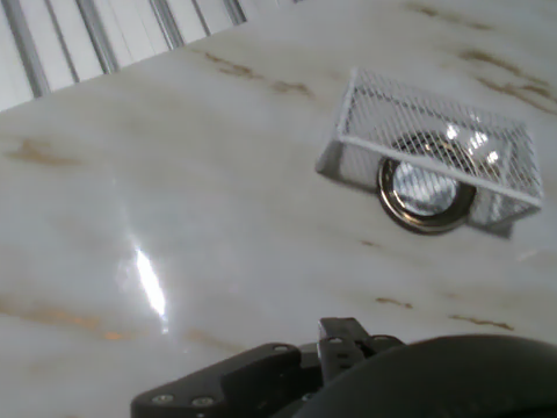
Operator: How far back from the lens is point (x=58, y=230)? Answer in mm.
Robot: 286 millimetres
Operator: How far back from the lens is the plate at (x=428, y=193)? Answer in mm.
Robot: 316 millimetres
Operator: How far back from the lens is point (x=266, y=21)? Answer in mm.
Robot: 347 millimetres
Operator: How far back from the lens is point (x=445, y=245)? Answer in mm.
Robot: 311 millimetres
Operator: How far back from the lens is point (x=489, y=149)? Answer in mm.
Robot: 334 millimetres
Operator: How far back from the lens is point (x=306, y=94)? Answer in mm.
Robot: 333 millimetres
